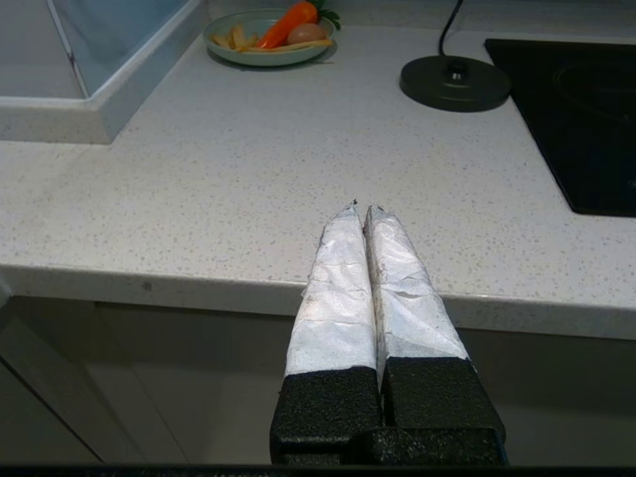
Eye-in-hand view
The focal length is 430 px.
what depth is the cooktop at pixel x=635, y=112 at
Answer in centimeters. 50.5 cm.
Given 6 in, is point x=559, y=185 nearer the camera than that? No.
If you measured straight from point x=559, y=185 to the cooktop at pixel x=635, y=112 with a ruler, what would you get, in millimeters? 198 mm.
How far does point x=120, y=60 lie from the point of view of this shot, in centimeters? 49.5 cm.
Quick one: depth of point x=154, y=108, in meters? 0.521 m.
